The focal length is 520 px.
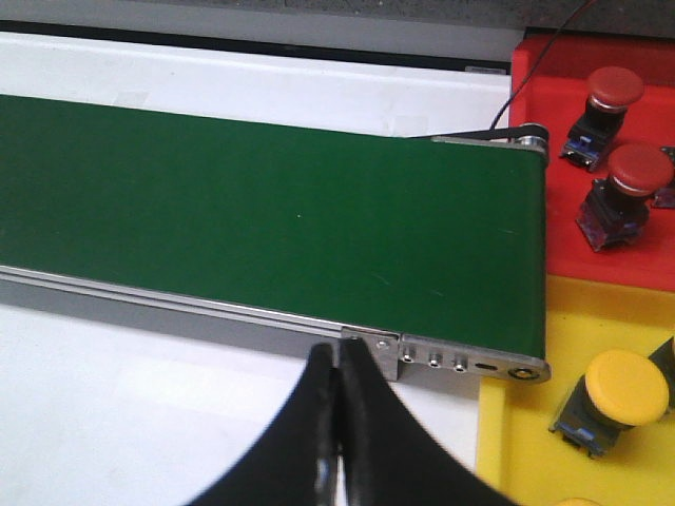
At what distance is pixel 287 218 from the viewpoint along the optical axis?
338mm

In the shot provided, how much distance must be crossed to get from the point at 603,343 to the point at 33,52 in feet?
2.049

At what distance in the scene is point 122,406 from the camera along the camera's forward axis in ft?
1.146

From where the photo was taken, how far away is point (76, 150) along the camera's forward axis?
15.19 inches

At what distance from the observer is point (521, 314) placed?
28.9 cm

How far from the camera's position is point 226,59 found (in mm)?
545

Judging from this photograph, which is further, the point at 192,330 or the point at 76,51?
the point at 76,51

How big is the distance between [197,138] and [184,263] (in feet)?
0.351

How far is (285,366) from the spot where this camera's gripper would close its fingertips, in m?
0.250

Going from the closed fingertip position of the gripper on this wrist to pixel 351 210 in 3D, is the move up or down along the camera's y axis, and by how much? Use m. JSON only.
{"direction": "up", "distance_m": 0.052}

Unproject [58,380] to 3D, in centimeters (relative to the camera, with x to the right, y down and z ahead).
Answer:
(-19.1, 9.6, 36.3)

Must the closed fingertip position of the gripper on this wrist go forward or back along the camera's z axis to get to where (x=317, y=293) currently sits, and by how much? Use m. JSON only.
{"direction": "forward", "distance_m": 0.190}

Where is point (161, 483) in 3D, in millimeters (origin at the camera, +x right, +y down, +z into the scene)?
(-106, 149, 321)

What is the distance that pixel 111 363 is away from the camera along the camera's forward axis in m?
0.367

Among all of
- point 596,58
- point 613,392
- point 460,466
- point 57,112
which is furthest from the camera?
point 596,58

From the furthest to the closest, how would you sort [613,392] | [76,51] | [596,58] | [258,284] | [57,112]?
1. [76,51]
2. [596,58]
3. [57,112]
4. [258,284]
5. [613,392]

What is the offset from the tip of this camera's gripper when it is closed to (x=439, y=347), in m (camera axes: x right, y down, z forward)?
(0.054, 0.026, 0.166)

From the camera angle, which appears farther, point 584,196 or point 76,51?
point 76,51

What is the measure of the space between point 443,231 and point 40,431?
293mm

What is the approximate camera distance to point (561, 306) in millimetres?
359

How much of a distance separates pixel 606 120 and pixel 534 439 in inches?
9.28

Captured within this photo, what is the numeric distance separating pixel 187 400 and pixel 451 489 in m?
0.317

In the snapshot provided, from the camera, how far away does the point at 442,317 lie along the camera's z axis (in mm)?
292

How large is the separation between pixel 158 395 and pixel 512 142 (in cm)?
29.9

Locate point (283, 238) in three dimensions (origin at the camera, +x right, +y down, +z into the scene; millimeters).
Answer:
(-32, -1, 329)

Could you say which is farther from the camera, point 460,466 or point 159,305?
point 159,305

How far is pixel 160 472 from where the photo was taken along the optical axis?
0.325 meters
